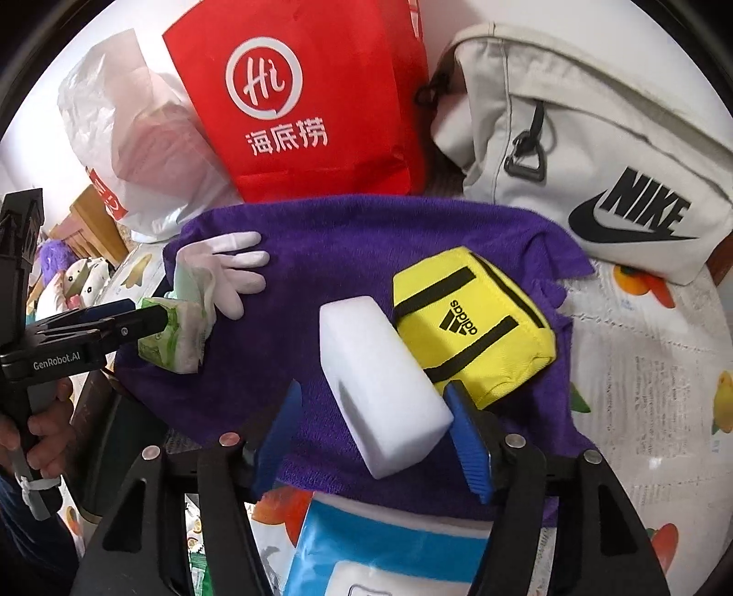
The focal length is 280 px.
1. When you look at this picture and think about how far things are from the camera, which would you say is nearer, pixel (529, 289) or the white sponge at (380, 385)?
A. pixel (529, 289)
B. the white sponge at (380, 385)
B
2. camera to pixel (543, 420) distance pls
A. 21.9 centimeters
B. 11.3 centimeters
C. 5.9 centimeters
B
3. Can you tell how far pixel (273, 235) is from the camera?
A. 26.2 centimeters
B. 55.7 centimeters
A
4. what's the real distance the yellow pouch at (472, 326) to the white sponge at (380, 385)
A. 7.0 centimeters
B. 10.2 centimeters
A
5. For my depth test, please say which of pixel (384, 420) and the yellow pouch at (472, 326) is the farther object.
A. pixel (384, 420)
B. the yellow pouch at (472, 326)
B
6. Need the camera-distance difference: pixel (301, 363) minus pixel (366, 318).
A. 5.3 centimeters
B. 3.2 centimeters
A
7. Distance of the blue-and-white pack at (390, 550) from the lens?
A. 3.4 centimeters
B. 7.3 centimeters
B
